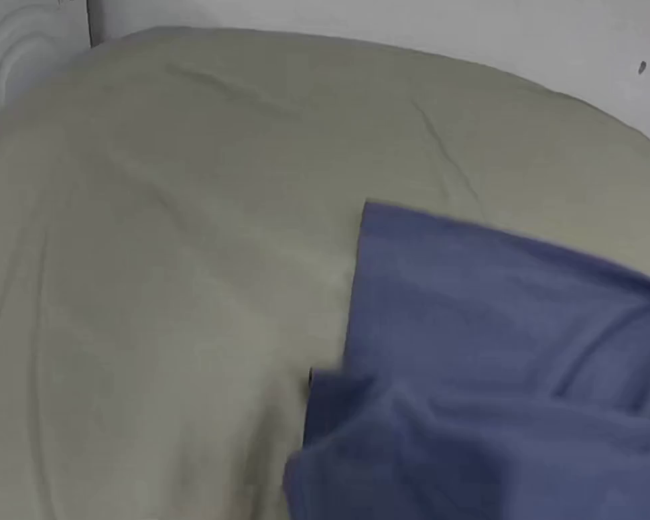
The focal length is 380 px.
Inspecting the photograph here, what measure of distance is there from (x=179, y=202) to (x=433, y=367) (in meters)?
0.229

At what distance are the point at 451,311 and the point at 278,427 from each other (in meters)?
0.128

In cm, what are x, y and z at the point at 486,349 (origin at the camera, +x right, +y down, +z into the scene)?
(9.7, 5.2, 21.0)

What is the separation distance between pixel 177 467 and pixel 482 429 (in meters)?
0.155

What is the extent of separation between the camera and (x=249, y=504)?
14.5 centimetres

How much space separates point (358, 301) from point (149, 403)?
133mm

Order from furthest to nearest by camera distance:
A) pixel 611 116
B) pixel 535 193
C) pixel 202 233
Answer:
pixel 611 116 > pixel 535 193 > pixel 202 233

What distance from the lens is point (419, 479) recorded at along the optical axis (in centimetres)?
15.2

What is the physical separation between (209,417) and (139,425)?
39 mm

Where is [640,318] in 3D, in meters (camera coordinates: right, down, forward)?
(0.257, 0.033, 0.236)

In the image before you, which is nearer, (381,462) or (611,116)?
(381,462)

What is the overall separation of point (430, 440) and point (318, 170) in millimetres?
247

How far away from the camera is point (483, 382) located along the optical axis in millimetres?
192

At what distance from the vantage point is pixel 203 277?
0.239 metres

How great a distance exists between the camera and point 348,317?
0.223 m

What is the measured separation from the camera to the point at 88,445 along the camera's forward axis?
158 mm

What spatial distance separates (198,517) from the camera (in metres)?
0.139

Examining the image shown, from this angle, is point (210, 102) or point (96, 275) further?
point (210, 102)

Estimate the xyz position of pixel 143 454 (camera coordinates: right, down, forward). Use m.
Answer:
(-0.093, 0.088, 0.158)

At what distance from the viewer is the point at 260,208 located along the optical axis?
0.293m

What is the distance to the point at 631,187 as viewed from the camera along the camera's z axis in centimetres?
44.7

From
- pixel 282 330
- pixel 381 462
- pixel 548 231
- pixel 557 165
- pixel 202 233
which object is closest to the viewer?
pixel 381 462

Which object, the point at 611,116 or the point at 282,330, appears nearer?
the point at 282,330
